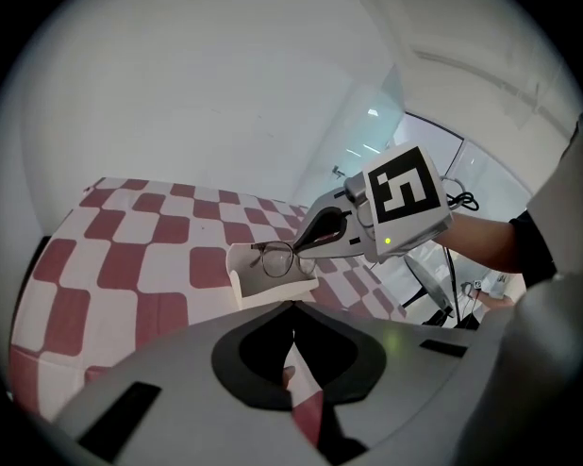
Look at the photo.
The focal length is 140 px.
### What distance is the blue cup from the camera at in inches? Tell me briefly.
I don't see a blue cup.

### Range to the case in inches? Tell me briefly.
The z-distance from the camera to the case is 8.9 inches.

